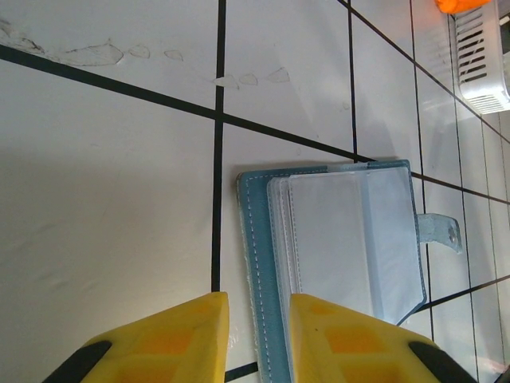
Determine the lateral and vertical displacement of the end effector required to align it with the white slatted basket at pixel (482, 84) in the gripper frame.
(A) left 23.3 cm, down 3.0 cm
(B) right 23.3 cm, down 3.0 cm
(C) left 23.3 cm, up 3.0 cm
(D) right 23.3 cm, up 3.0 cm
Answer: D
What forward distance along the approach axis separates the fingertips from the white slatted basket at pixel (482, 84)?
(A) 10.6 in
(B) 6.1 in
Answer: A
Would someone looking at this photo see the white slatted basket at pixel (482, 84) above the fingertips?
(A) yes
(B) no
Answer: A
